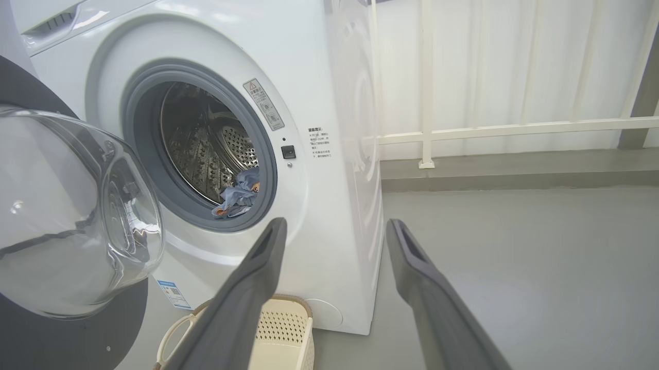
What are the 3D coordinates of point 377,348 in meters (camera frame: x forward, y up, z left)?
(0.567, -0.326, -0.111)

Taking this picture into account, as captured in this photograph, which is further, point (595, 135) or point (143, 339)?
point (595, 135)

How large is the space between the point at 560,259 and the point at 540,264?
0.063 m

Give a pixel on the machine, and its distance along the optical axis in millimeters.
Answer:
[318, 66], 326 millimeters

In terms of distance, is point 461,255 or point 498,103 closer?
point 461,255

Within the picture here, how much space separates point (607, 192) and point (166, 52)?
4.789 feet

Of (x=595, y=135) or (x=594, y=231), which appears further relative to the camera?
(x=595, y=135)

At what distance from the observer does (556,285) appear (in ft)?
2.046

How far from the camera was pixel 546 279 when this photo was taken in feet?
2.126

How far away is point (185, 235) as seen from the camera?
1.937ft

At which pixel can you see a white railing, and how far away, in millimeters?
[515, 129], 1085 millimeters

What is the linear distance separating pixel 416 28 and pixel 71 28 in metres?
1.117

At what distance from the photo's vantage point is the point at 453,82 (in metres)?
1.104

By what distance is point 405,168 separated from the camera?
49.77 inches

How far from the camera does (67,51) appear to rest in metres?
0.417

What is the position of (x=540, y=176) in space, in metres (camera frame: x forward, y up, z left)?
(1.008, 0.119, -0.870)

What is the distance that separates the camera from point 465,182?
1105mm

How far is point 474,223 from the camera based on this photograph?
2.994 feet

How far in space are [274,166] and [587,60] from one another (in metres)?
1.289
